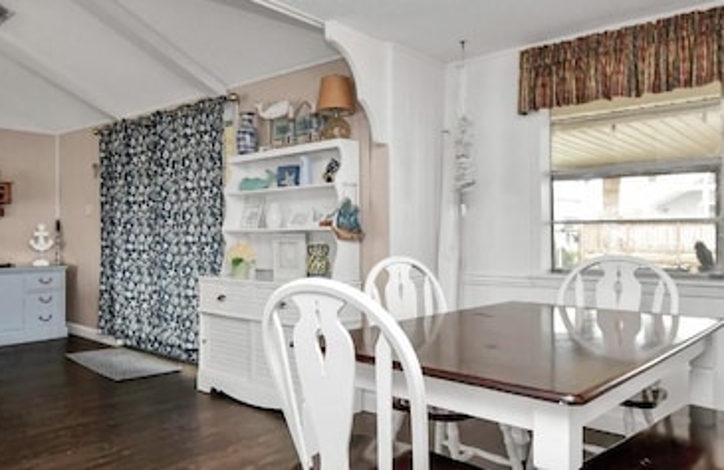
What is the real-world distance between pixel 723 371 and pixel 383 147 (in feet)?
7.22

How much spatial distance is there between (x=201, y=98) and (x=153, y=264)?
1.60 meters

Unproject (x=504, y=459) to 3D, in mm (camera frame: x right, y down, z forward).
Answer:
(612, 972, 2558)

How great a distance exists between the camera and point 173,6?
160 inches

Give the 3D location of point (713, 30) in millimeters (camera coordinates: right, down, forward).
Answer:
(1745, -1015, 3064)

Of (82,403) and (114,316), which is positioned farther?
(114,316)

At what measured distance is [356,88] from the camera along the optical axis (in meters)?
3.57

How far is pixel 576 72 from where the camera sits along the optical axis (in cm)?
350

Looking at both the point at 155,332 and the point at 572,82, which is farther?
the point at 155,332

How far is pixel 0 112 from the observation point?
6306mm

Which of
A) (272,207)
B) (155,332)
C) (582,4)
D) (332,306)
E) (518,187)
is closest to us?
(332,306)

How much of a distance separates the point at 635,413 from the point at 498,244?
1364 mm

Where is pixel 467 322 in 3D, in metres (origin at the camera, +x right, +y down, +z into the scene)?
(0.41, 0.35, 2.35)

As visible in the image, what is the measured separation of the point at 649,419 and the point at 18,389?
13.4ft

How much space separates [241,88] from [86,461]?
298cm

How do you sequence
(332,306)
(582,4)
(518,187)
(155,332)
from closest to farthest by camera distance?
1. (332,306)
2. (582,4)
3. (518,187)
4. (155,332)

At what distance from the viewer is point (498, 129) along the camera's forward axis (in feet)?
12.7

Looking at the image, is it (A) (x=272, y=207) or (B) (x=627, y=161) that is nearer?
(B) (x=627, y=161)

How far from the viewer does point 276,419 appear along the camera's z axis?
11.8 feet

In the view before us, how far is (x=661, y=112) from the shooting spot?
340 cm

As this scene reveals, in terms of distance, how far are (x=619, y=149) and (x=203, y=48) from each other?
296cm

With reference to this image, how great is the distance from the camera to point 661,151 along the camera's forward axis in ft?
11.1

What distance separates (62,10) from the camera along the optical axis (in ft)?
15.1
